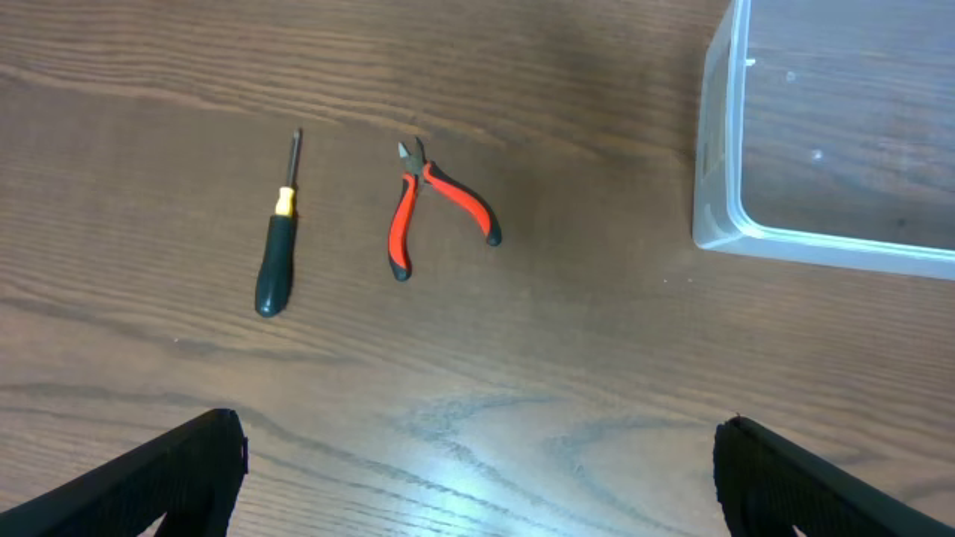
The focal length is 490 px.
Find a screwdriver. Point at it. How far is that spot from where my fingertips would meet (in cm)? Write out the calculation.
Where the fingertips would meet: at (475, 440), depth ≈ 9.5 cm
Screwdriver: at (273, 285), depth ≈ 35.8 cm
Forward = object depth - fingertip depth = 35.8 - 9.5 = 26.3 cm
Right of the fingertips ≈ -15.2 cm
Down from the fingertips ≈ -2.1 cm
Total distance = √(forward² + right² + down²) = √(26.3² + (-15.2)² + (-2.1)²) = 30.4 cm
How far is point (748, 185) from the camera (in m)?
0.354
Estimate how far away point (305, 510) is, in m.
0.345
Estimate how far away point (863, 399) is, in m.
0.325
